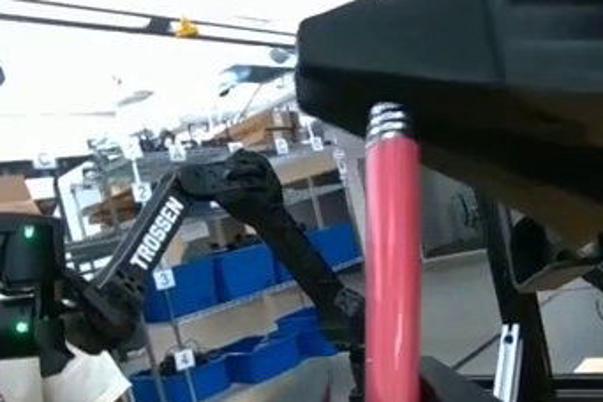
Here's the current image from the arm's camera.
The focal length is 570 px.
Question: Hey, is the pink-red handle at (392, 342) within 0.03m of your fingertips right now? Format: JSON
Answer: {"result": true}

